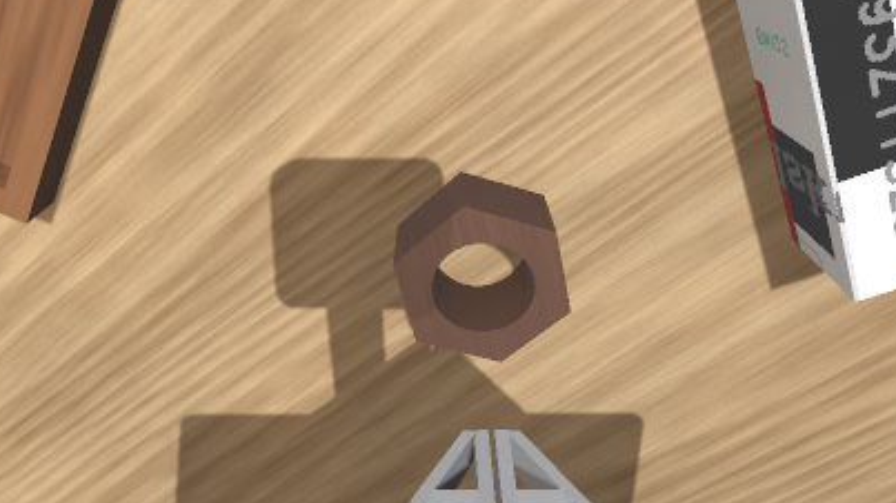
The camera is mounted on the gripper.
Is the nut within a radius of 2.1 inches around the gripper fingertips?
Options: No | Yes
No
my fingertips and the surface at [592, 490]: how far apart?
Options: 3.1 inches | 5.2 inches
5.2 inches
Along the approach vector, what's the offset from the TCP to the surface at [163, 268]?
Options: 1.5 inches | 0.7 inches | 3.0 inches
3.0 inches
aim check on the surface at [163, 268], tolerance 1.5 inches
Options: No | Yes
No
